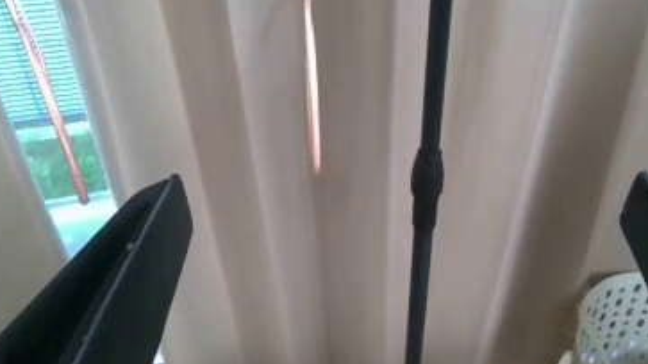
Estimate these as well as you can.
What's the depth of point (336,61) in this frame? 746 mm.
Q: distance between point (486,206) and point (409,166)? 187 mm.
What depth does the camera see point (447,122) at? 876 mm.
From where this photo was taken, how far away is point (481,68)? 814 mm.
Point (68,106): more than 910 mm from the lens or not? No.
Does point (409,166) lie farther from the camera than point (113,118)? Yes.
Please tell me the depth of point (486,206) as seen from the camera. 939 mm.
